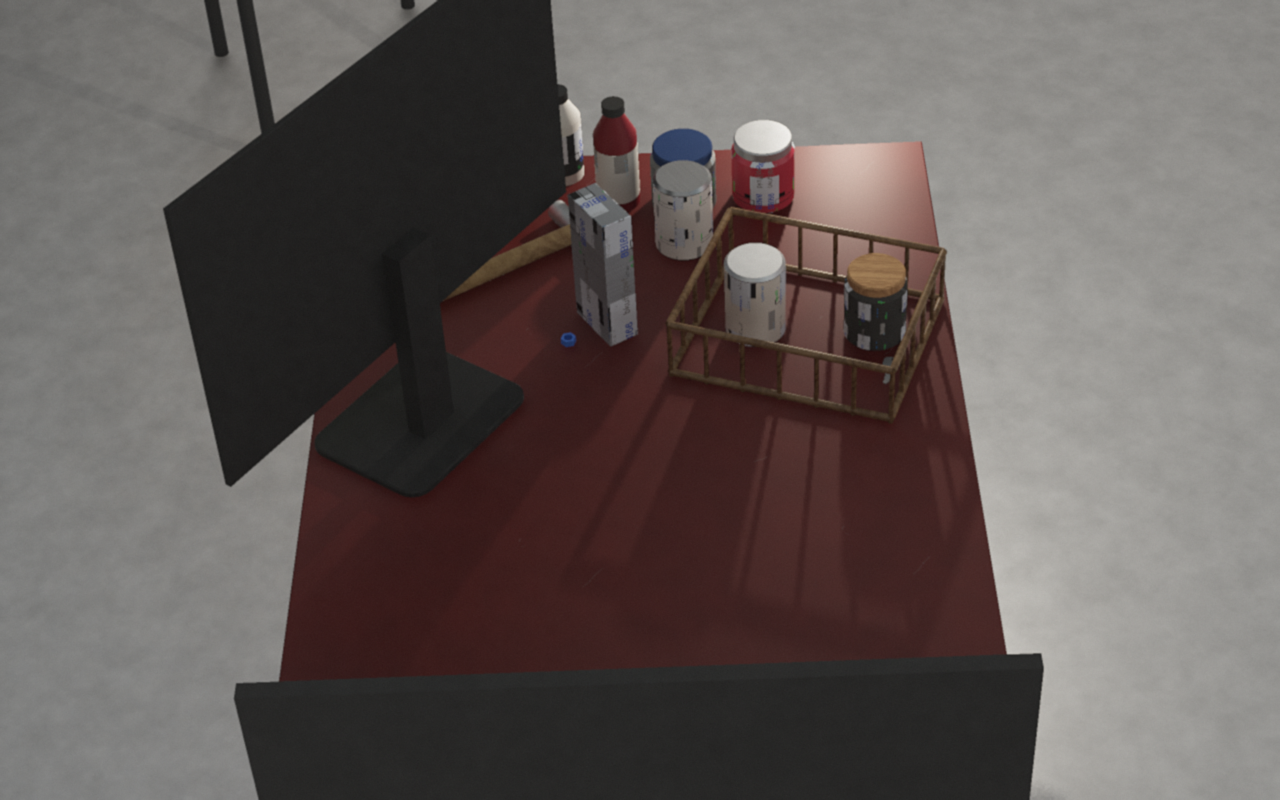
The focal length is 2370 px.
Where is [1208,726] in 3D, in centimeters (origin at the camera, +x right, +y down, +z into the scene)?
(78.4, 45.0, 326.2)

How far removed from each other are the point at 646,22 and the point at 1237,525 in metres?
1.659

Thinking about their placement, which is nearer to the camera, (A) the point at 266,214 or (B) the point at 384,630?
(A) the point at 266,214

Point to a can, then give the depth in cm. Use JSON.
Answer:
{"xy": [755, 292], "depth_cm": 283.2}

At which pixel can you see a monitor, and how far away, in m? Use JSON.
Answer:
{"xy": [373, 244], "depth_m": 2.598}

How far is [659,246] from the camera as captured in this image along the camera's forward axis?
302.9cm

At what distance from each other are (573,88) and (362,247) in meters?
1.921

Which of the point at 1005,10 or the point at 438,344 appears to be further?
the point at 1005,10

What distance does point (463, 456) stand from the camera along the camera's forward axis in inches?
108.90

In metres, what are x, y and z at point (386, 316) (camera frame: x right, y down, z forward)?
(-0.286, -0.094, 2.671)

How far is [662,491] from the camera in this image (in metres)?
2.719

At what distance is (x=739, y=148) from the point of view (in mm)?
3035

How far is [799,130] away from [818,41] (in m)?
0.289

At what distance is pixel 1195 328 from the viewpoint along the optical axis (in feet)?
12.703

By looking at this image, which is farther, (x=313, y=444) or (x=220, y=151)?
(x=220, y=151)

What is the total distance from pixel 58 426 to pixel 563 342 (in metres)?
1.243

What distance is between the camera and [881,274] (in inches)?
111.48

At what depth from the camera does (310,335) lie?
8.405ft

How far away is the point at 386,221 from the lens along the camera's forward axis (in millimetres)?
2602
